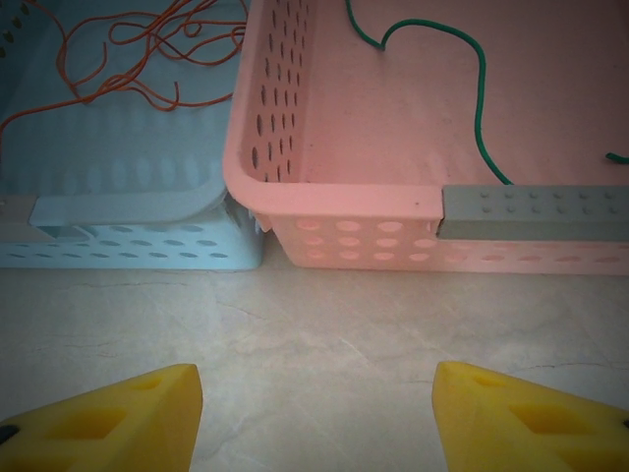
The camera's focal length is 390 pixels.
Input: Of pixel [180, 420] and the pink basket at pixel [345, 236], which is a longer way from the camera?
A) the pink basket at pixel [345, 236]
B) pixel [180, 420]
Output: A
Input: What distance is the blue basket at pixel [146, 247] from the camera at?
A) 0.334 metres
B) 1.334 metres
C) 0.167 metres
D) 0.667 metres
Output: C
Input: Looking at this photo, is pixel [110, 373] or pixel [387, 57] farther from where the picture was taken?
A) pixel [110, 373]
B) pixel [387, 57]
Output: B
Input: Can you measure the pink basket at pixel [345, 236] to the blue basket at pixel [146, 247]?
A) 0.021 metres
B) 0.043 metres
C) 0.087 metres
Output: C
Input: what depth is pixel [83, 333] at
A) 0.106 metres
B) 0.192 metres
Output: B
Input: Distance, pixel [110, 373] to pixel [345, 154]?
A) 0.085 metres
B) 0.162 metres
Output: B
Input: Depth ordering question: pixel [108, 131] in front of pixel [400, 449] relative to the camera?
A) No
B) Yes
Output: A
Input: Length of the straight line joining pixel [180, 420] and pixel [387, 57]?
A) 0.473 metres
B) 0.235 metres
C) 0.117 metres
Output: B
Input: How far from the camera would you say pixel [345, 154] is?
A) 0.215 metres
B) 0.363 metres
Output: A
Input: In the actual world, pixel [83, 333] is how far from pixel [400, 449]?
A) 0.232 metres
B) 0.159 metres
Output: B
